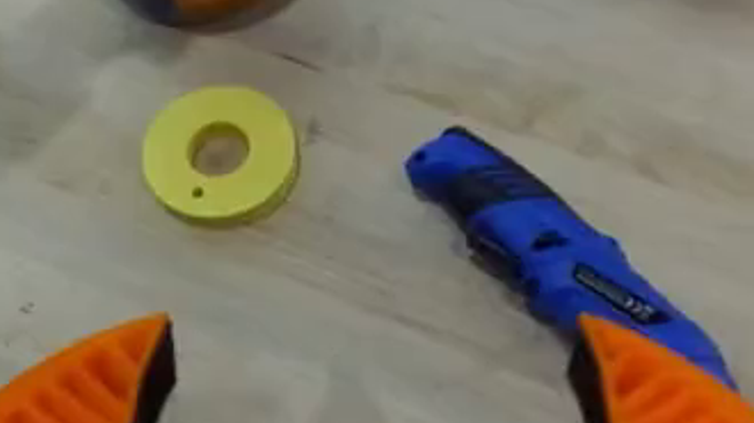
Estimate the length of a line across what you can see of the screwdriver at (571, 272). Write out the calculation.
Real span ≈ 5.6 cm
Endpoints: (531, 311), (609, 236)
Span in the image = √((609 - 531)² + (311 - 236)²) = 108 px
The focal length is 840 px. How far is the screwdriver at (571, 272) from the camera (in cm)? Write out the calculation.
Distance = focal length · real span / span in the image = 840 · 5.6 / 108 = 43.6 cm
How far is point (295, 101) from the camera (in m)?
0.510
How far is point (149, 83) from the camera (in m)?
0.521
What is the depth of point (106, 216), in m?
0.487
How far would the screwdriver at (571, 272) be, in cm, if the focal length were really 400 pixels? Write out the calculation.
Distance = focal length · real span / span in the image = 400 · 5.6 / 108 = 20.7 cm
